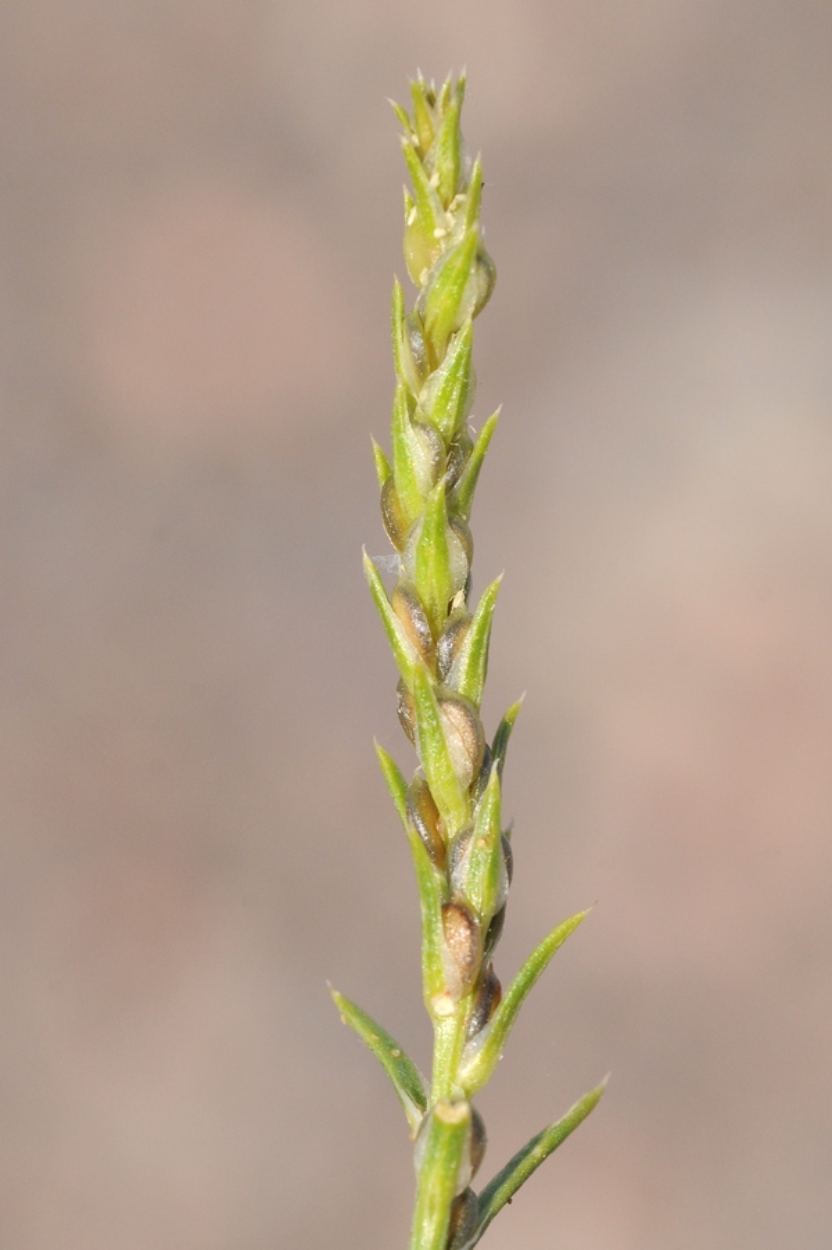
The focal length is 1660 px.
The green plant appears at a camera distance of 0.059 meters.
The estimated depth of the brown seed at <426, 820> from the camera is 0.060 meters.
In camera coordinates, the flattened seed at <462, 942> has a depth of 0.058 meters.
The direct distance between the green leaf at <509, 1010> and the green plant at <449, 702> works out to 0.011 meters.
The depth of the green leaf at <509, 1010> is 0.059 meters.
The direct distance between the flattened seed at <462, 942> and the surface at <456, 651> works out to 0.010 meters.
From the brown seed at <426, 820> to the surface at <443, 845> it is 0.001 meters.
